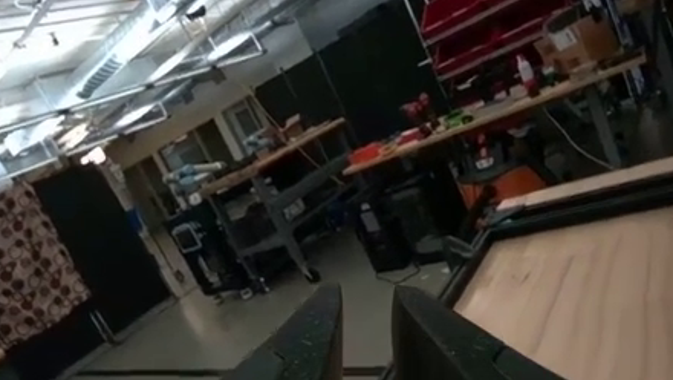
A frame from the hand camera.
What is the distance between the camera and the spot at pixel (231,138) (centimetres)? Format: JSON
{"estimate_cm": 553.5}
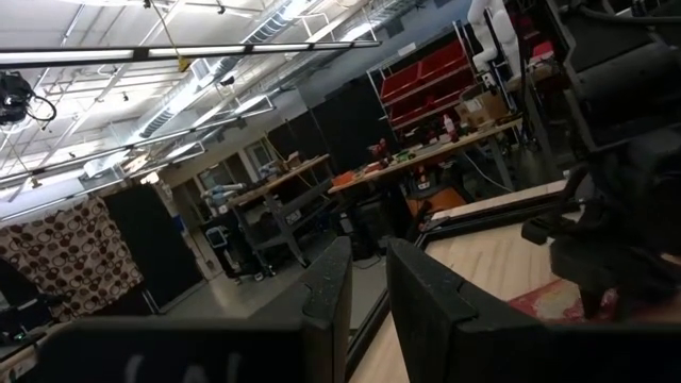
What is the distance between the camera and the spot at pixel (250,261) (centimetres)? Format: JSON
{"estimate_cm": 446.8}
